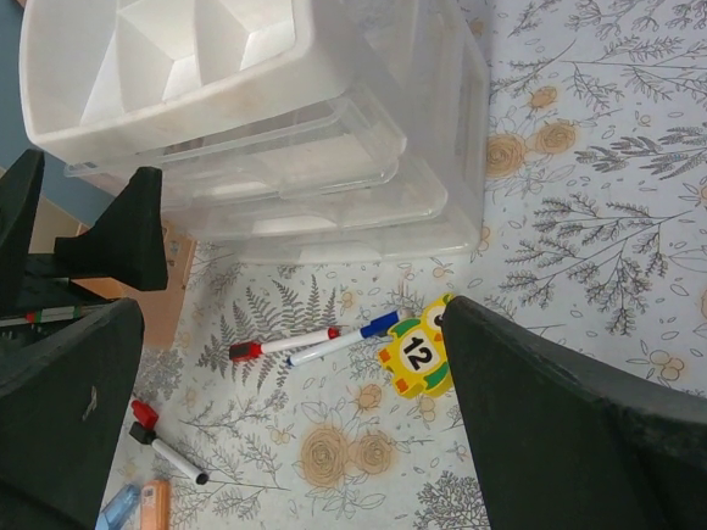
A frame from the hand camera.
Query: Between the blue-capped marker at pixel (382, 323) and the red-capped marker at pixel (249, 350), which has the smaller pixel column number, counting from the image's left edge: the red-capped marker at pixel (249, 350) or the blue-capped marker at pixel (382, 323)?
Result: the red-capped marker
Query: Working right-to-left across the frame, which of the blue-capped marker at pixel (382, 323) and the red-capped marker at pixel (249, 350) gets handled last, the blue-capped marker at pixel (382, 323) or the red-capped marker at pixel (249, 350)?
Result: the red-capped marker
